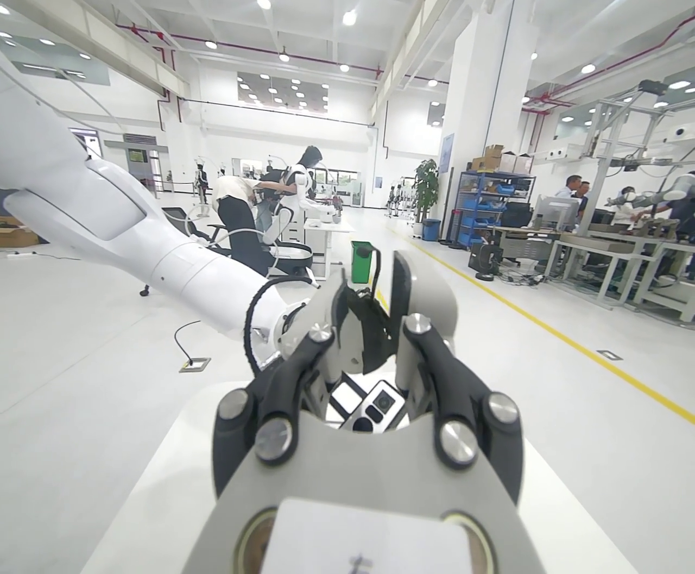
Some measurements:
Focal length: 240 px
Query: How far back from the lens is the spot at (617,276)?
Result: around 3.04 meters
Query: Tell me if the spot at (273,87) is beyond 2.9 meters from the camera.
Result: yes
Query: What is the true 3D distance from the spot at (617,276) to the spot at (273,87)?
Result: around 8.32 meters
